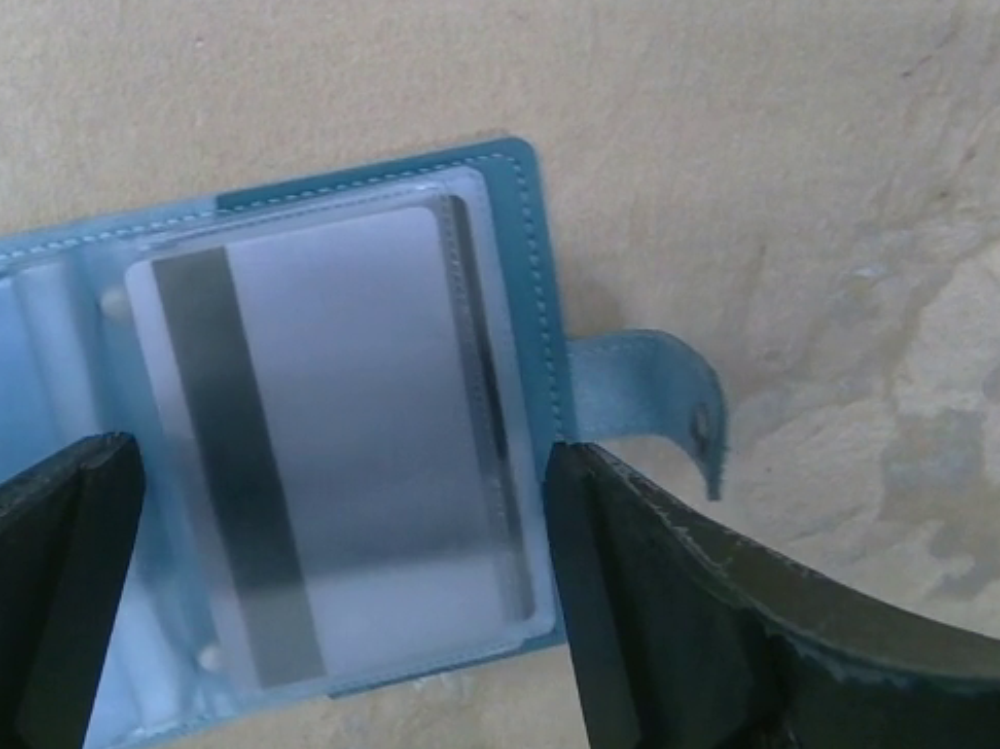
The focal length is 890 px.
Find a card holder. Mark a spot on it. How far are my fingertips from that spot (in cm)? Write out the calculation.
Where the fingertips would meet: at (341, 457), depth ~ 14.8 cm
Card holder: at (305, 326), depth ~ 15.6 cm
Forward = object depth - fingertip depth = 15.6 - 14.8 = 0.8 cm
Right of the fingertips ~ -0.7 cm
Down from the fingertips ~ -2.2 cm
Straight-line distance = sqrt(forward**2 + right**2 + down**2) = sqrt(0.8**2 + (-0.7)**2 + (-2.2)**2) = 2.4 cm
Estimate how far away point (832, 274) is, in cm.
17.9
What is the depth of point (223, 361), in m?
0.156
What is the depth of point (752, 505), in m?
0.188
